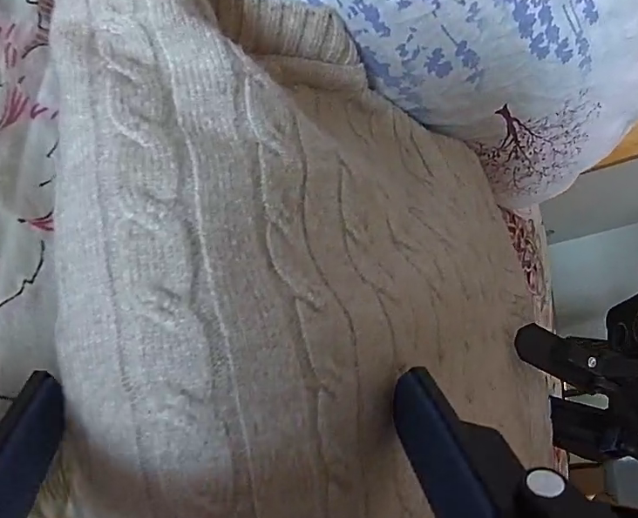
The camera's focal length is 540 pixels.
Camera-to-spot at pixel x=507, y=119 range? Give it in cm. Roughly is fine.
Roughly 25 centimetres from the viewpoint.
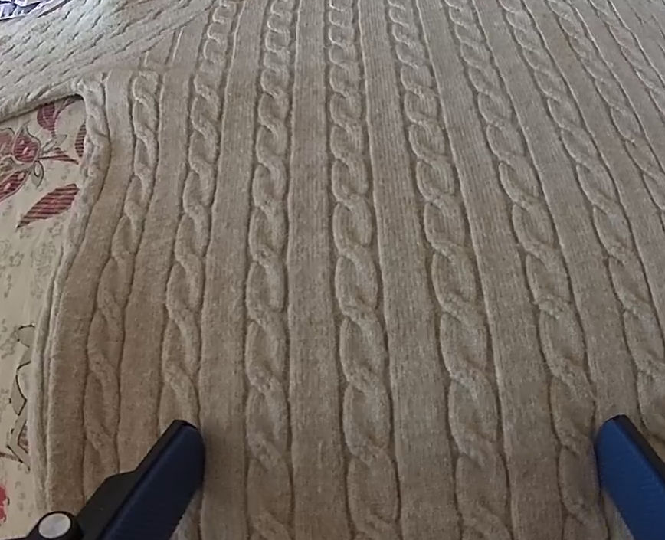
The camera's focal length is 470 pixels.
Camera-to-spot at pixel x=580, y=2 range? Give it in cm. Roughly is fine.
Roughly 20 centimetres from the viewpoint.
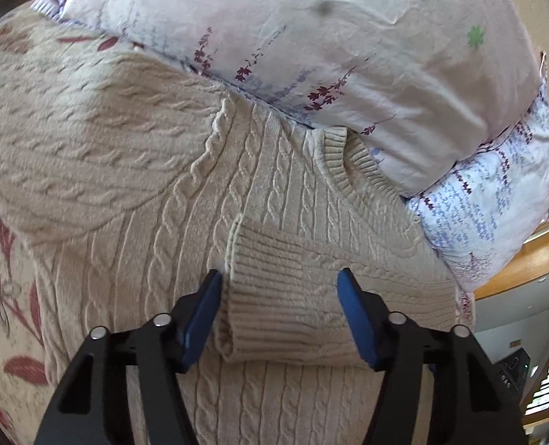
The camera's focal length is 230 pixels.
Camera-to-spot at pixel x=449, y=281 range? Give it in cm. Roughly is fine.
Roughly 32 centimetres from the viewpoint.
